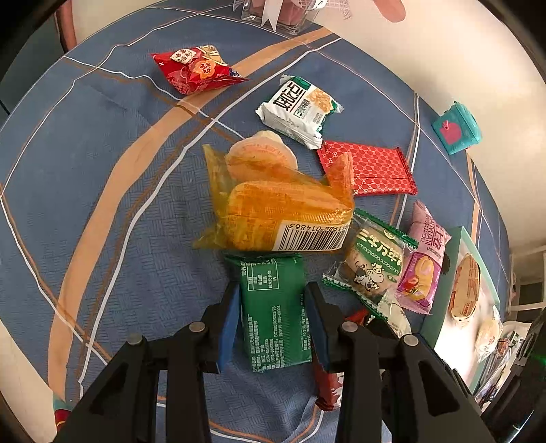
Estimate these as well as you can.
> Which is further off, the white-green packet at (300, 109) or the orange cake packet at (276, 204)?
white-green packet
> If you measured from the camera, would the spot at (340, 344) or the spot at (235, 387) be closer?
spot at (340, 344)
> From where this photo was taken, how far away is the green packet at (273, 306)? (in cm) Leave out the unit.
11.8
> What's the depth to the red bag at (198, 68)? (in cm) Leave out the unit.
11.8
